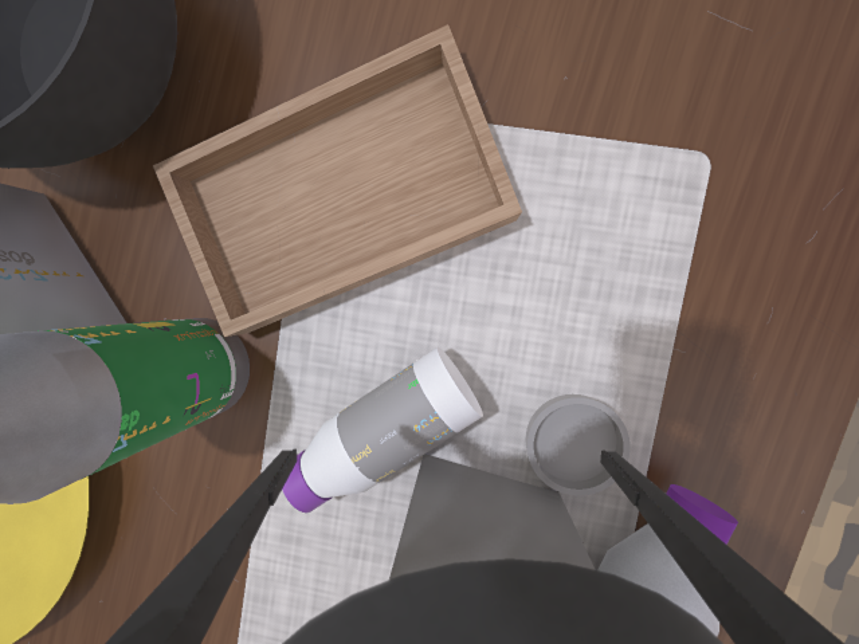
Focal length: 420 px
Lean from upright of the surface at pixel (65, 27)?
90 degrees.
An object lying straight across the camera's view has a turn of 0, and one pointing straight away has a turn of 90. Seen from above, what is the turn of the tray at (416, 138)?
22 degrees.
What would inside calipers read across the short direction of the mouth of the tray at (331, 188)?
0.085 meters.
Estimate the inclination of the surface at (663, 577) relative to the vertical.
48 degrees.
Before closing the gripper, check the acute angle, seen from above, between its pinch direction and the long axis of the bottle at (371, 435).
35 degrees.
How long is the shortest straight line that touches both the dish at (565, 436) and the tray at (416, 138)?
0.099 meters.
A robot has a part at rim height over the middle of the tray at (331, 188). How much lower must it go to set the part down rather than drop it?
0.017 meters.
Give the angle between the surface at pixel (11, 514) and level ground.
0 degrees.
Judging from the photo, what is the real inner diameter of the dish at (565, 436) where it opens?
0.047 meters.
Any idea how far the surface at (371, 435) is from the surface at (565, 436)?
0.110 meters.
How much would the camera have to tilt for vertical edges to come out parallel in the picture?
84 degrees.
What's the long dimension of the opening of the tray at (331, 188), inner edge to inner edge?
0.156 meters.
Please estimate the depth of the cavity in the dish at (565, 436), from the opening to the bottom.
0.009 meters.
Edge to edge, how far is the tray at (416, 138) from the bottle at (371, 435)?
0.047 meters.
